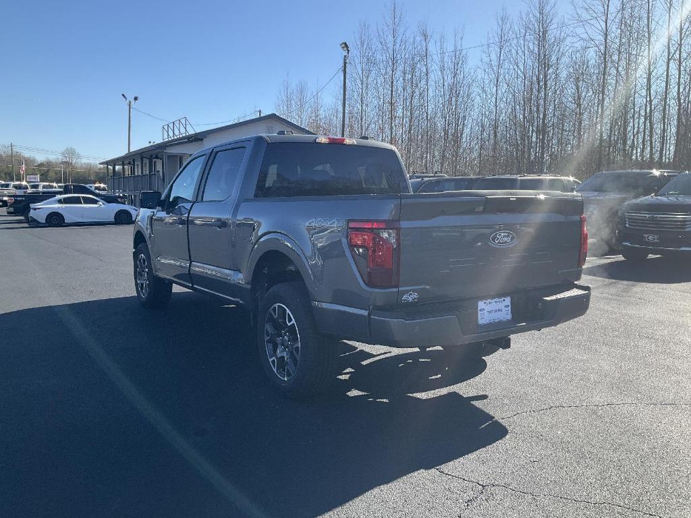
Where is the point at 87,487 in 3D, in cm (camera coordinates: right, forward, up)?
(-136, 309, -120)

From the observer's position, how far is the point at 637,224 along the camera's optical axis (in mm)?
11133

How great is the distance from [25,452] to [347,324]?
2068mm

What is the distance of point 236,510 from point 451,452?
4.35 ft

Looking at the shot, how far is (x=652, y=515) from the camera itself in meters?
2.79

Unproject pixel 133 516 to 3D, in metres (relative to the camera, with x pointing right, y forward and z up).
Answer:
(-1.02, 2.82, -1.24)

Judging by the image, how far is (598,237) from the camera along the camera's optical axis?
546 inches

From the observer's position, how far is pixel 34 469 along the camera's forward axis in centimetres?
329

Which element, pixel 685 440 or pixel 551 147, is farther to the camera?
pixel 551 147

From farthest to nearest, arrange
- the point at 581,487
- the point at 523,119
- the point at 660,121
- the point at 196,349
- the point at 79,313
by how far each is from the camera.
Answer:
the point at 523,119 → the point at 660,121 → the point at 79,313 → the point at 196,349 → the point at 581,487

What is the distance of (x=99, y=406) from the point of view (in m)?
4.21

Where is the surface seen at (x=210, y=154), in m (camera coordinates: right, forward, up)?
(-1.40, 6.09, 1.08)

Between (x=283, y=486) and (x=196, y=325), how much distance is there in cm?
385

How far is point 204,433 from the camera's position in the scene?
3.77 meters

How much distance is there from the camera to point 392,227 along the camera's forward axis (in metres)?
3.61

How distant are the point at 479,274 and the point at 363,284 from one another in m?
0.85

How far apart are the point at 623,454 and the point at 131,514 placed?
273 centimetres

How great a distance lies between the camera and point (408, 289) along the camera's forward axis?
3715 mm

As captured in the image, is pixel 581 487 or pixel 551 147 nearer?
pixel 581 487

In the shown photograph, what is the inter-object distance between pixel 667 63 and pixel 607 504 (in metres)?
27.8

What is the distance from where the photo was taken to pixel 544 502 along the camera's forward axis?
2.92 meters

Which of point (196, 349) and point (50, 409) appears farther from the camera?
point (196, 349)

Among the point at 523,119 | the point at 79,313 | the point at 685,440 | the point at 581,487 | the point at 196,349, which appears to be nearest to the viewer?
the point at 581,487
